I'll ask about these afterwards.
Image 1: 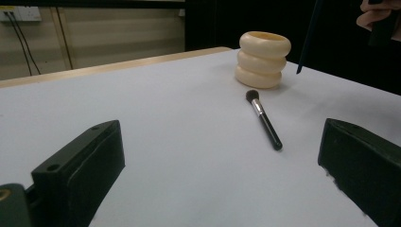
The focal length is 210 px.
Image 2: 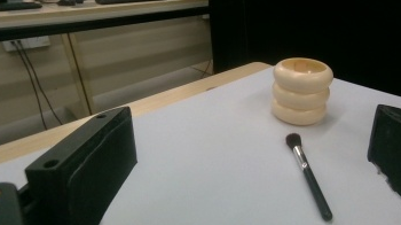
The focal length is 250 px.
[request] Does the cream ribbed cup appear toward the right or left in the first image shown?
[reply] right
